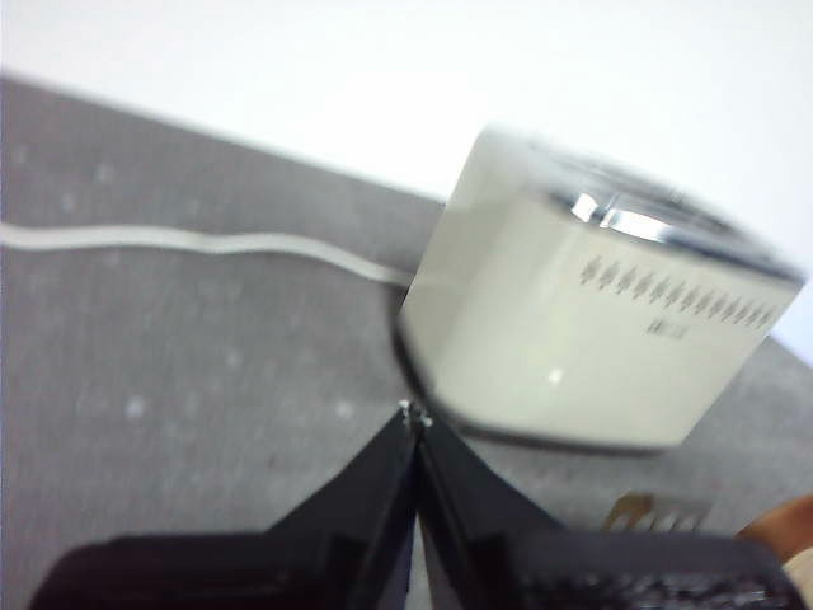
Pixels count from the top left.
how much further does the gripper need to advance to be level with the toaster at [597, 331]
(Unit: inches)
=> 8.5
So is the toaster at [597, 331] left of the fingers, or right of them?
=> right
